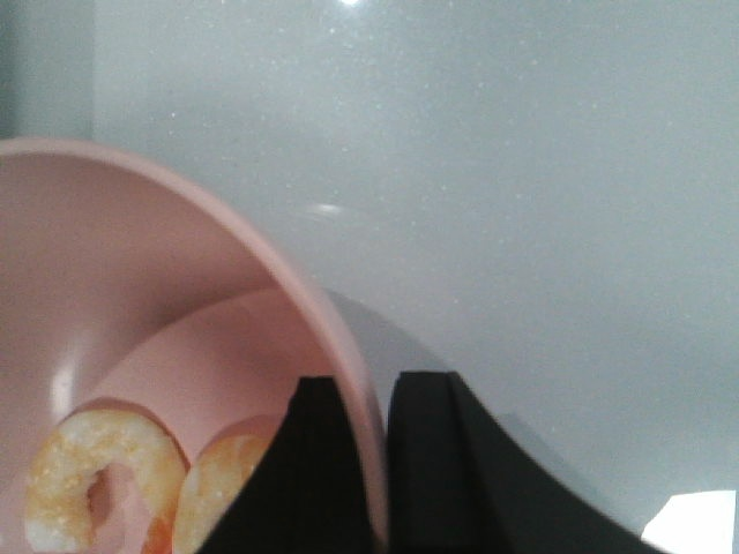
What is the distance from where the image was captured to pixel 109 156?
0.170 m

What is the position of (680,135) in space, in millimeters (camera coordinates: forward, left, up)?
(133, -73, 30)

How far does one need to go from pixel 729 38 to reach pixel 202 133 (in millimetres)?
138

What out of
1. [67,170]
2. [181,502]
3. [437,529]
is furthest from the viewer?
[181,502]

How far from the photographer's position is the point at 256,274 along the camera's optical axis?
14.0 cm

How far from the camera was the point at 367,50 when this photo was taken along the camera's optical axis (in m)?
0.155

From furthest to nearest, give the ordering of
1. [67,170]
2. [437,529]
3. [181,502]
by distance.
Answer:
[181,502] > [67,170] > [437,529]

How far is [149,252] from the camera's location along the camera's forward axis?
136 mm

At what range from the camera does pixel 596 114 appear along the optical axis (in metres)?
0.138

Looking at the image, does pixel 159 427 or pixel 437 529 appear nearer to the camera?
pixel 437 529

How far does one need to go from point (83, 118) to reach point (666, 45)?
6.62 inches

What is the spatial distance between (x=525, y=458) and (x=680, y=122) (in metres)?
0.093

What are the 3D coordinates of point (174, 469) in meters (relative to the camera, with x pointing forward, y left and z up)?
(0.146, 0.049, -0.052)

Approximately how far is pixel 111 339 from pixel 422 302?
8.3 centimetres

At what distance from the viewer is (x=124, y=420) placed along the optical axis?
0.486ft

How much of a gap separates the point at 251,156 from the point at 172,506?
9.5cm

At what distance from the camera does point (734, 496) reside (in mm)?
129

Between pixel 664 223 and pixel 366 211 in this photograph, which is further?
pixel 366 211

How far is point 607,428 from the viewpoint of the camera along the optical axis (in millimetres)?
137

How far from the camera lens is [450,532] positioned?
0.244 feet

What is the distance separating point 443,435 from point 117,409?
3.88 inches

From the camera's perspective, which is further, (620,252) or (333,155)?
(333,155)

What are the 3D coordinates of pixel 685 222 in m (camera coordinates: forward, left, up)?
(0.132, -0.074, 0.010)
